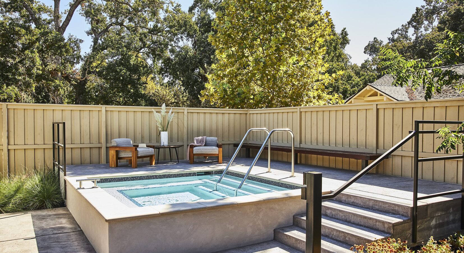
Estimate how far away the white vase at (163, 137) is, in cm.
846.9
